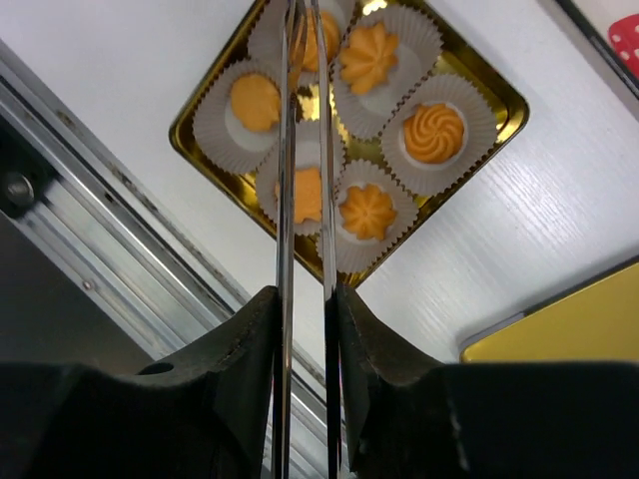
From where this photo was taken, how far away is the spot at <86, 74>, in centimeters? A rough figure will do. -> 32 cm
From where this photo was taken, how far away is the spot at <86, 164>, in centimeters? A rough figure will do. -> 35 cm
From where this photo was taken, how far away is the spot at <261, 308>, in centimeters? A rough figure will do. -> 12 cm
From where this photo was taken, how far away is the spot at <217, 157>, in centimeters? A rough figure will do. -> 28 cm
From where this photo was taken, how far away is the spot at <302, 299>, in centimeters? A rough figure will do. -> 34 cm
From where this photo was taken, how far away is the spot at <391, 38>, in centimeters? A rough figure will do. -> 25 cm
